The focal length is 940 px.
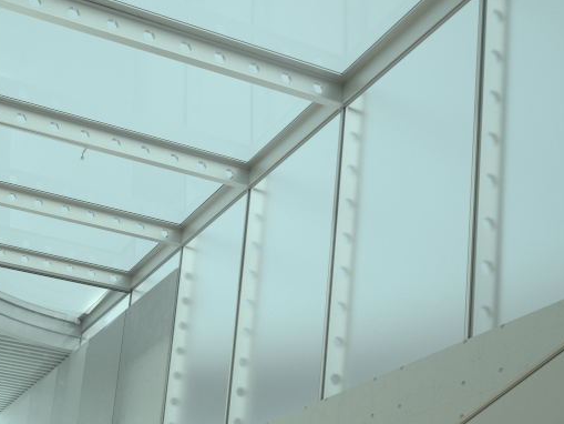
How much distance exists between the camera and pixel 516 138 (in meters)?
6.22

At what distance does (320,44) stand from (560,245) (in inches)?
127

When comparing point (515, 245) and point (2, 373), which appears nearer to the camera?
point (515, 245)

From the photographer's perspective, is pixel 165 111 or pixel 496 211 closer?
pixel 496 211

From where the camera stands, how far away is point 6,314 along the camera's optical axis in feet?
38.0

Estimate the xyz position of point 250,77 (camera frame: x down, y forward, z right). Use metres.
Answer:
(-1.02, 8.10, -0.27)

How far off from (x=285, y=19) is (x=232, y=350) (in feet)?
9.78

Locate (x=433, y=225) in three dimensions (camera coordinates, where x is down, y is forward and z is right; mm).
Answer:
(116, 6700, 1013)

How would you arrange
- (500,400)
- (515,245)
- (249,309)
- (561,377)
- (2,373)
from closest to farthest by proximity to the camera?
(561,377)
(500,400)
(515,245)
(249,309)
(2,373)

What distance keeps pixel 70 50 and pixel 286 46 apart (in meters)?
1.75

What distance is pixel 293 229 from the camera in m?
8.66

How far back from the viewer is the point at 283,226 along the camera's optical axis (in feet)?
29.1

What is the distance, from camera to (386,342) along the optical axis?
6.74 metres

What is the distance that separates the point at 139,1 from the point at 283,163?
7.41 ft

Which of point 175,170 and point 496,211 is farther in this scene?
point 175,170

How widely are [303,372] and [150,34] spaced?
2.91 meters

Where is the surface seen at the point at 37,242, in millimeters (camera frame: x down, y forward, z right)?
(340, 11777, -3024)

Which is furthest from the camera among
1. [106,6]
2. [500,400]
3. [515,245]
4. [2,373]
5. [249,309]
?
[2,373]

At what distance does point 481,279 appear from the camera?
19.8ft

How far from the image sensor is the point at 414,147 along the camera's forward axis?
7.25m

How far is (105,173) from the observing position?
398 inches

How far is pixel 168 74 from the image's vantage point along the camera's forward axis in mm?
8482

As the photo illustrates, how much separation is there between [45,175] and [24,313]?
2.34m
